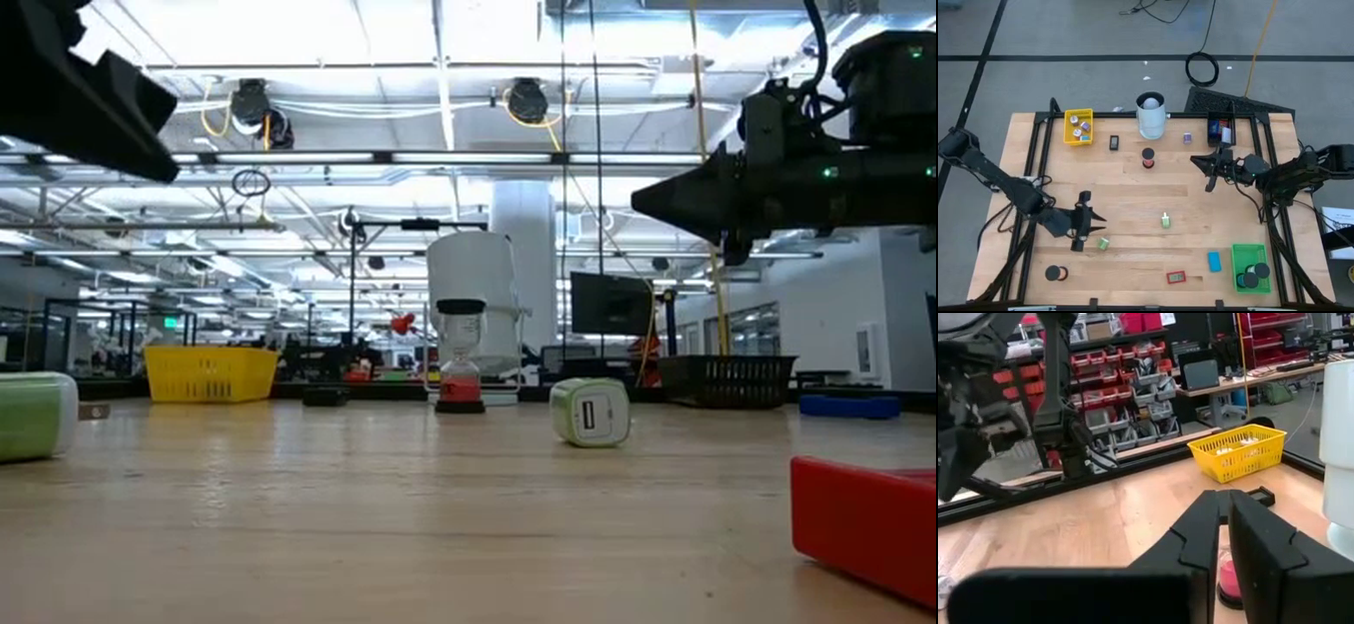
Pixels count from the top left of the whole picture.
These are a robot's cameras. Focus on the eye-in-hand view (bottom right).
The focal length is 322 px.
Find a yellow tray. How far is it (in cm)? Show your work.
Pixel: (1237, 453)
Endpoints: (1199, 466), (1285, 434)
Span in the image = sqrt((1285 - 1199)^2 + (466 - 434)^2) = 92 px
Real span ≈ 16.2 cm
Distance = focal length * real span / span in the image = 322 * 16.2 / 92 = 56.7 cm
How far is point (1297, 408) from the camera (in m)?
4.028
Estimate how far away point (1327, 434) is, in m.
0.299
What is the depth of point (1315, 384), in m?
4.660
